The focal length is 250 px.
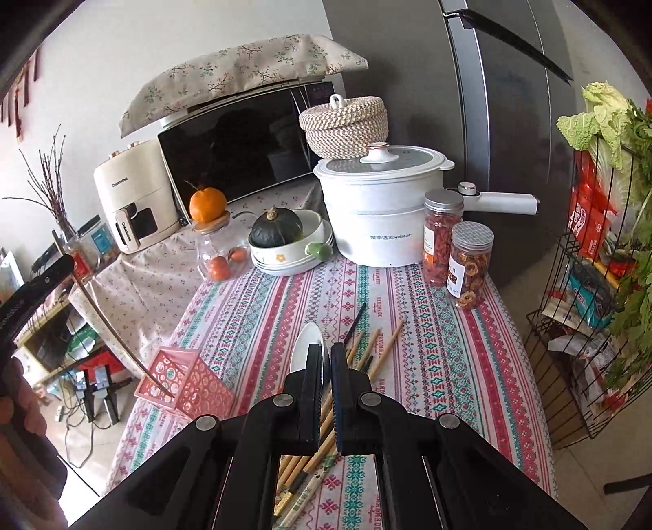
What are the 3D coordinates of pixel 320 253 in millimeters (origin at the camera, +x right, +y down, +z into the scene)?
(-12, -54, 405)

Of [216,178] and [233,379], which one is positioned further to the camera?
[216,178]

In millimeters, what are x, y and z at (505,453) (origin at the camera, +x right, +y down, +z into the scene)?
(184, 172, 166)

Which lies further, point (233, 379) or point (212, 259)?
point (212, 259)

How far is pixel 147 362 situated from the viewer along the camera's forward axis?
60.6 centimetres

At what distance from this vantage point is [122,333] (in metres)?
0.576

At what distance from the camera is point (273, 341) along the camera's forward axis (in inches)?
14.33

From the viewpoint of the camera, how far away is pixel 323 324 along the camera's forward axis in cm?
37.1

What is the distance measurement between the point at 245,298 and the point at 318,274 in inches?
5.72

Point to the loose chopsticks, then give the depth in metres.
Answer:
(389, 345), 0.313 metres

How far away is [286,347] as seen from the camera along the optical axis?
0.350 meters

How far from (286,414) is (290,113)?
627 mm

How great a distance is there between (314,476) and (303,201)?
0.633 m

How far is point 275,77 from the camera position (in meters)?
0.408

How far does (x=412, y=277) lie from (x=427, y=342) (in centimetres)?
13.5

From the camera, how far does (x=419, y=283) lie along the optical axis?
1.298ft

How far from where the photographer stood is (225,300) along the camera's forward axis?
45.9 cm

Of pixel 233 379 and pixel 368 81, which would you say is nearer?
pixel 233 379

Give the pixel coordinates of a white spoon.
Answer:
(306, 347)
